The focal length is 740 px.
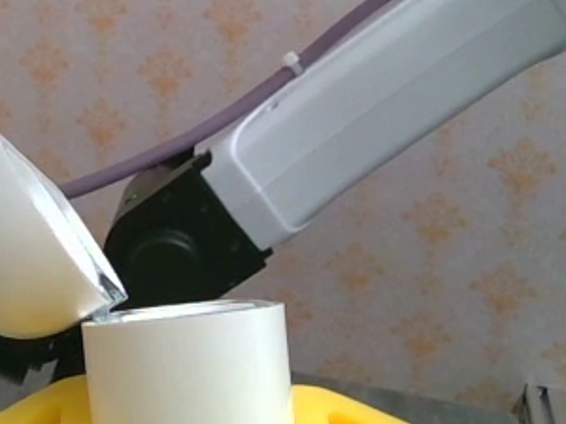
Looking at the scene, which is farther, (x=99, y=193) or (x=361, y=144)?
(x=99, y=193)

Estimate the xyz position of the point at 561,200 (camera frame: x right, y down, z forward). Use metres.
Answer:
(0.253, -0.012, 0.716)

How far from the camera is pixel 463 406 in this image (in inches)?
28.73

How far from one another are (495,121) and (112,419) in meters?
0.675

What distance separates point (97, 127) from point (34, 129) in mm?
77

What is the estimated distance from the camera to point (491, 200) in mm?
728

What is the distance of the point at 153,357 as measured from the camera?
0.069 m

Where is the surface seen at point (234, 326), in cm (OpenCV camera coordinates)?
(-0.5, 1.1, 7.0)

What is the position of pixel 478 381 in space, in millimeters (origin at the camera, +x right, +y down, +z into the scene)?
(192, 168, 785)

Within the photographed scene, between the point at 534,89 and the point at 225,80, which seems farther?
the point at 225,80

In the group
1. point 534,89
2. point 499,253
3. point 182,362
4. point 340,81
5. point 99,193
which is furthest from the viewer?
point 99,193

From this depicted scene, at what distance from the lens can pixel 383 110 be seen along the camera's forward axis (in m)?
0.322

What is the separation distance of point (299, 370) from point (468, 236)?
231mm

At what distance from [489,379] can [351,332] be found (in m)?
0.140

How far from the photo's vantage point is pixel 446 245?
749 mm

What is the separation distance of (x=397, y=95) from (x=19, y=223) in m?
0.166

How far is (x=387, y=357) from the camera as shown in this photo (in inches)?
31.35

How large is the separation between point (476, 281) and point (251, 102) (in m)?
0.471

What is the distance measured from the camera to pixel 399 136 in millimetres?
327

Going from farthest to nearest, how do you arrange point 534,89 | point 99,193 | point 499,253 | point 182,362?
point 99,193 > point 499,253 > point 534,89 > point 182,362

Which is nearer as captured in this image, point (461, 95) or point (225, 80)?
point (461, 95)

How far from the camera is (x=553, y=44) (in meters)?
0.315

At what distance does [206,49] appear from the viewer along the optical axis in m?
0.737
